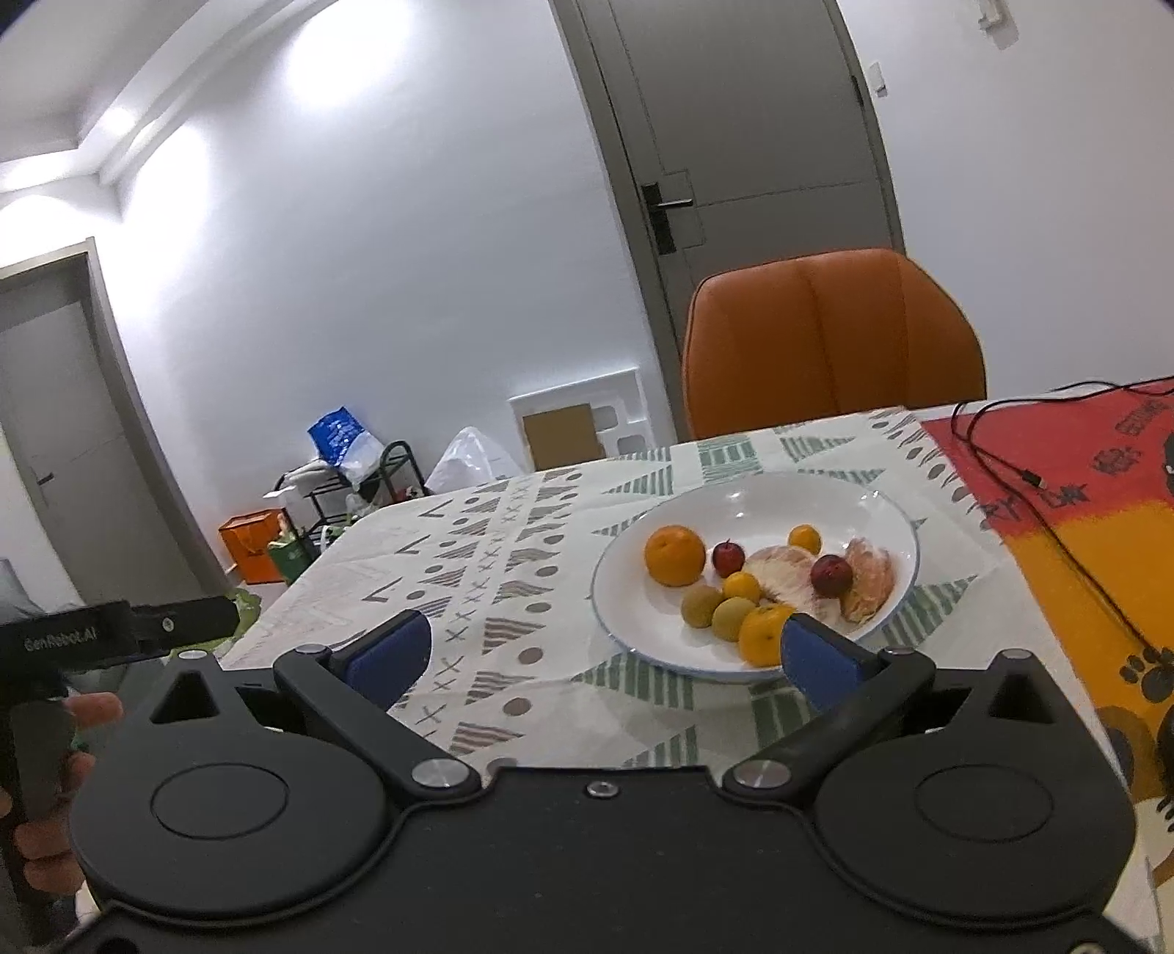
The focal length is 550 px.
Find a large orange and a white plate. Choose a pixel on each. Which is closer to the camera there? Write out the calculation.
Large orange: pixel (674, 551), depth ≈ 36.4 cm
White plate: pixel (756, 511), depth ≈ 40.2 cm
Compare the depths: 36.4 < 40.2
Answer: large orange
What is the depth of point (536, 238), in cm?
165.5
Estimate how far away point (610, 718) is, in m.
0.288
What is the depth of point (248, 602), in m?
2.212
